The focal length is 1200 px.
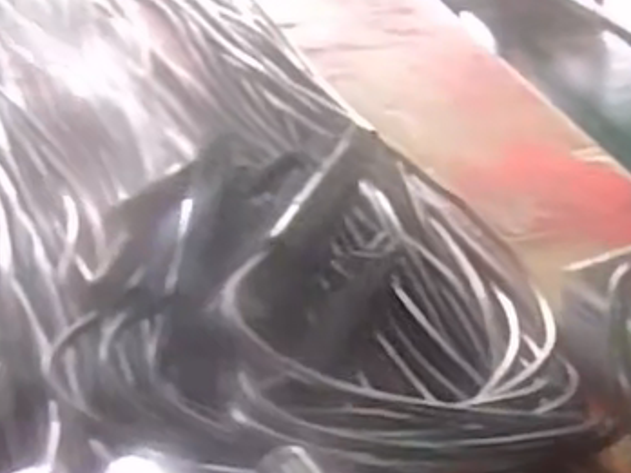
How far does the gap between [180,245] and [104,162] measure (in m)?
0.358

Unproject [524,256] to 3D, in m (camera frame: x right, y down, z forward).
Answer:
(0.161, 0.015, 0.924)

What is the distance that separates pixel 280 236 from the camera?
79.4cm

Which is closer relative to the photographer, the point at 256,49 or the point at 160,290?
the point at 160,290

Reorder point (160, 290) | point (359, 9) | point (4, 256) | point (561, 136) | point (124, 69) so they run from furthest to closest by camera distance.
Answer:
point (359, 9)
point (124, 69)
point (561, 136)
point (4, 256)
point (160, 290)

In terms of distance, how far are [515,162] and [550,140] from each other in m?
0.058

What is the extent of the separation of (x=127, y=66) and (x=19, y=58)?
147mm

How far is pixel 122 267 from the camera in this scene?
2.735 ft

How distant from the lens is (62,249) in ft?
3.186

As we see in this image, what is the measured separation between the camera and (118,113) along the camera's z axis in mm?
1267

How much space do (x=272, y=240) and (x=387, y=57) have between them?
68.6 cm

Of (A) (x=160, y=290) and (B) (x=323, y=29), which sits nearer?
(A) (x=160, y=290)

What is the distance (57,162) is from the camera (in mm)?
1153

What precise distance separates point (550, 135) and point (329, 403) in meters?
0.589

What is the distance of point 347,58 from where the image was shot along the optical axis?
56.20 inches

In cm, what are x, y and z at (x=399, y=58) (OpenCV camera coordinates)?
(9.9, -20.9, 141.4)

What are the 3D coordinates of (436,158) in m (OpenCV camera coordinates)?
(0.115, -0.075, 1.149)

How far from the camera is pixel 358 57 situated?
1.428m

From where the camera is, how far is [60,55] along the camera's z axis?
4.727 feet

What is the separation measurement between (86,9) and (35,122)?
0.351m

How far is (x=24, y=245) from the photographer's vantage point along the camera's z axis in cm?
97.3

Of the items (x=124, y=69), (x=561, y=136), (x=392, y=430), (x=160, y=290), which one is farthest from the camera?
(x=124, y=69)

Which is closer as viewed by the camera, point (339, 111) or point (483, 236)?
point (483, 236)
